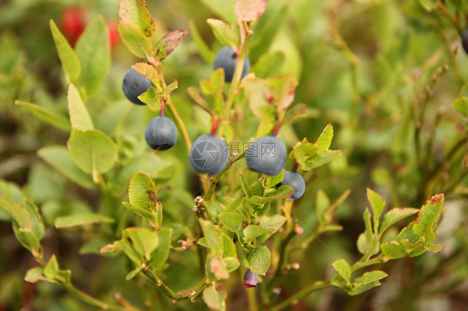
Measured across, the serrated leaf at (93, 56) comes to 9mm.
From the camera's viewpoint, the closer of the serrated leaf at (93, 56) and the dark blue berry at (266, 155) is the dark blue berry.
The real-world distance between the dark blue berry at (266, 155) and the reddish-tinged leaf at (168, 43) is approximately 30mm.
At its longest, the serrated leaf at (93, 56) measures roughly 20mm.
